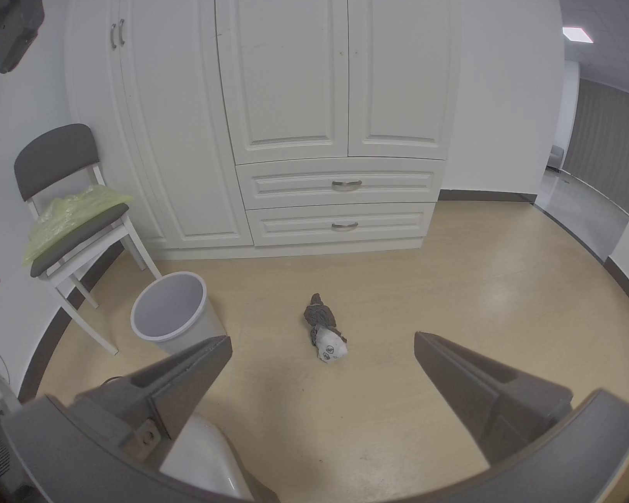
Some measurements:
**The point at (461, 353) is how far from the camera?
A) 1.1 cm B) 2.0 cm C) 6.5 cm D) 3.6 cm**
C

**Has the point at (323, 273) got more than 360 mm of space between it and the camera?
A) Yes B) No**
A

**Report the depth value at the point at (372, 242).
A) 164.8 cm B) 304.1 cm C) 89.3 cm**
C

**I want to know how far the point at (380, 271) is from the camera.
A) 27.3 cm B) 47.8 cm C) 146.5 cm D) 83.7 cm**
D

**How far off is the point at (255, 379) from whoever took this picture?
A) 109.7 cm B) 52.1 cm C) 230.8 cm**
B

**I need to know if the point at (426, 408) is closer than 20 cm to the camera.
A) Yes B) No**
B

